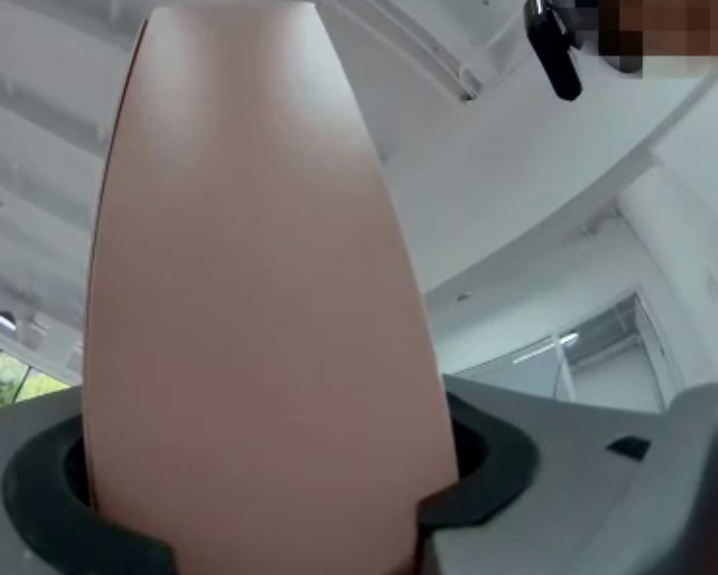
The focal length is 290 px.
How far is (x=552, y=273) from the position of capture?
2905 millimetres

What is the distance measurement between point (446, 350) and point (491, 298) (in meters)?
0.80

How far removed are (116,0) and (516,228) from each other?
3189 millimetres

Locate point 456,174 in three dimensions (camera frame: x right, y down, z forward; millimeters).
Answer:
(683, -733, 1897)

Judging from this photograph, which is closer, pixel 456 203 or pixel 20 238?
pixel 456 203

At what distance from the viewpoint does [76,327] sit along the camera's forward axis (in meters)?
3.81

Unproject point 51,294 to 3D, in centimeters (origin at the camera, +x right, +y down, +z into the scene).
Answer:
(-526.5, 40.9, 337.0)

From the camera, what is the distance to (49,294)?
3354 mm

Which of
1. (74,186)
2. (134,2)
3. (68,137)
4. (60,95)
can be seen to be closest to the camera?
(134,2)

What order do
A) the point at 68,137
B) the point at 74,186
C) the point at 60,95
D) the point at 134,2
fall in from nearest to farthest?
the point at 134,2 < the point at 60,95 < the point at 68,137 < the point at 74,186

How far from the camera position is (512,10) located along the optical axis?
4.622 feet

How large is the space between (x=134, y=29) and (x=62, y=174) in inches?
81.80

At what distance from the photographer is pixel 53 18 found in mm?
831

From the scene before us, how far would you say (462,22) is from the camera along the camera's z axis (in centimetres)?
147.3

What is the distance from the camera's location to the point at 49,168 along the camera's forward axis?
6.488ft

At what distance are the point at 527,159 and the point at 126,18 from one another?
3048mm

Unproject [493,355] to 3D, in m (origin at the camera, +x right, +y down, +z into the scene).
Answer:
(1.463, 0.762, 3.232)

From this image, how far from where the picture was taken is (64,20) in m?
0.90

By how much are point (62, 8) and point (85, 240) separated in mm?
2967

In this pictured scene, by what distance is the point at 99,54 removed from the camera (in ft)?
4.26

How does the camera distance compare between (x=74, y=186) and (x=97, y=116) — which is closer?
(x=97, y=116)

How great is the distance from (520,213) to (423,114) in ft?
4.34

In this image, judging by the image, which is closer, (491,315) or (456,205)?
(456,205)
